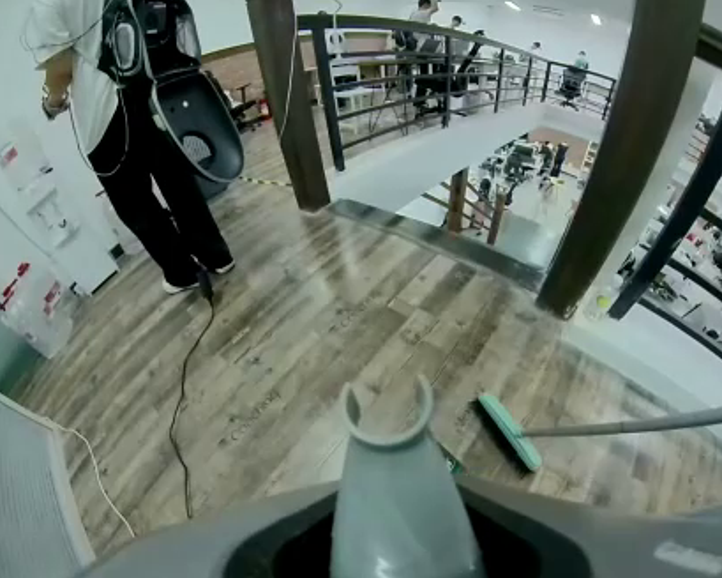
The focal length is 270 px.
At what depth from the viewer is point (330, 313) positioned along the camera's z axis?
1.008m

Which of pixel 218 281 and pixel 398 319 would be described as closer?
pixel 398 319

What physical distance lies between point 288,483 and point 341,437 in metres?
0.198

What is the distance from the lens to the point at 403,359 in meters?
0.821

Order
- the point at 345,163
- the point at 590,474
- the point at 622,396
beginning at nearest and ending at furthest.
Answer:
the point at 590,474 < the point at 622,396 < the point at 345,163

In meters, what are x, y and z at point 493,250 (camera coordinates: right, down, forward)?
(0.599, -0.197, 1.154)

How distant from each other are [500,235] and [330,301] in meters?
3.637

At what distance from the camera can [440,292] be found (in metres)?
1.005

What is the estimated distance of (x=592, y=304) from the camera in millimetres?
695

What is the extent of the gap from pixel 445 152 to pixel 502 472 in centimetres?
261.3

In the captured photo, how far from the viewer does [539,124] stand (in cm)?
414.5

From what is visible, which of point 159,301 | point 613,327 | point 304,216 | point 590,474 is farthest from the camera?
point 304,216

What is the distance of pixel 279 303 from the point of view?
1.094 metres

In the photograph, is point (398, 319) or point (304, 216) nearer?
point (398, 319)

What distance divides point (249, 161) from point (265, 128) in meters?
1.832

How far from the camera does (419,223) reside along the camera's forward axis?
1.370 metres

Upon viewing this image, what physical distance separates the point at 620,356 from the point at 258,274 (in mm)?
1495

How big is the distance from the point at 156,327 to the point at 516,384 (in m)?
1.537

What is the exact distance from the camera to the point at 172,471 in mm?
650

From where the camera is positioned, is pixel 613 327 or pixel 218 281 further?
pixel 218 281

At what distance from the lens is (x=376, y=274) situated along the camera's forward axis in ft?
3.692

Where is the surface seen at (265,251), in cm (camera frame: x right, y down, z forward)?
(-49.0, -20.0, 138.4)

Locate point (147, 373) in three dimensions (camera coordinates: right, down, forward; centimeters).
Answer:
(-91.9, 31.1, 95.1)
